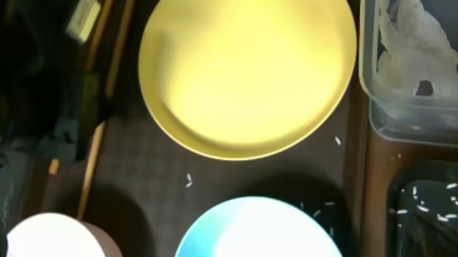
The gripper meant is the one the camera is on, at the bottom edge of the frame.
> How far must the end effector move forward until its tips are level with the tissue? Give it in cm. Answer in JSON.
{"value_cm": 19.7}
> left or right to line up w/ the plate at 247,51? Answer in JSON.
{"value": "right"}
> Is the black tray at 145,207 inside 40 centimeters of the manipulator's finger tips? Answer in JSON.
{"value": true}
> What's the approach distance from the fingertips to the plate at 247,51? Give it in cm. Answer in JSON.
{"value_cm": 26.5}
> How far left or right of the fingertips is the tissue? Give it in cm. Answer in JSON. Positive means right.
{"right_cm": 15.3}
